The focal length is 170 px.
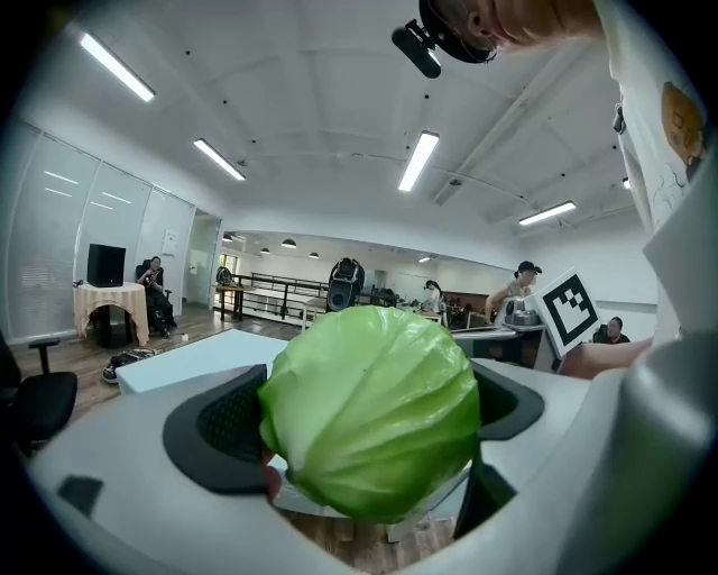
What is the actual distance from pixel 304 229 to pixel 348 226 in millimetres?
952

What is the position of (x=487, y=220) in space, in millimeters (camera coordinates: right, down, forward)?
(2997, -1511, 3345)

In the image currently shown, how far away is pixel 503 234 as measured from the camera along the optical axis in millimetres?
3348

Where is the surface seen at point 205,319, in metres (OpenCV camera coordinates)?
(-3.368, 0.766, 2.892)

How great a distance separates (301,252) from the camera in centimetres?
498.6

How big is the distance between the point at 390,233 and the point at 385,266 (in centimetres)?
174.4

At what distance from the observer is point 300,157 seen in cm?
274.7

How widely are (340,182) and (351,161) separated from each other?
2.069 ft

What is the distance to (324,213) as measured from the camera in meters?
3.448

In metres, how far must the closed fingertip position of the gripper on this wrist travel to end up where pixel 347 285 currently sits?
2.012

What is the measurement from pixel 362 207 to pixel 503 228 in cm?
344.1

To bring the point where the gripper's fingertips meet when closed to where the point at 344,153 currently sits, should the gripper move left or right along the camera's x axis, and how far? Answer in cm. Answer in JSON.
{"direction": "left", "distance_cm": 29.3}

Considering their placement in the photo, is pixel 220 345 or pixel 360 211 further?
pixel 360 211

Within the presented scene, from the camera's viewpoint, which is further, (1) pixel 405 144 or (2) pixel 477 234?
(2) pixel 477 234

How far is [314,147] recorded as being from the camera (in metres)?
2.508

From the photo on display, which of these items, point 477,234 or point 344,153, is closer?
point 344,153

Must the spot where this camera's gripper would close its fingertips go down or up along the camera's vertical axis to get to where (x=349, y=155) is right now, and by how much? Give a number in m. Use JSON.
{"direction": "up", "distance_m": 2.370}

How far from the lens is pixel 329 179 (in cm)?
336.9

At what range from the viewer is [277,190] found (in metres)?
3.420

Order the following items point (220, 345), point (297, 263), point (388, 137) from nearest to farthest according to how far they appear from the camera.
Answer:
point (220, 345), point (388, 137), point (297, 263)

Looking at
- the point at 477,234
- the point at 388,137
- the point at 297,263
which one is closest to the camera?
the point at 388,137

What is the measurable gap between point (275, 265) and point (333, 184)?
309.5 cm

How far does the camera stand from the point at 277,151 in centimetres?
253.9

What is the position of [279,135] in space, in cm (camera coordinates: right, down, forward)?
(-137.9, -253.8, 217.0)

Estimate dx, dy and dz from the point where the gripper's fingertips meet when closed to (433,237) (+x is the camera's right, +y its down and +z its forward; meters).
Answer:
(1.549, -1.059, 3.304)

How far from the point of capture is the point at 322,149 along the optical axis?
2.555 meters

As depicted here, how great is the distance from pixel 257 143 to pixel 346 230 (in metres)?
2.451
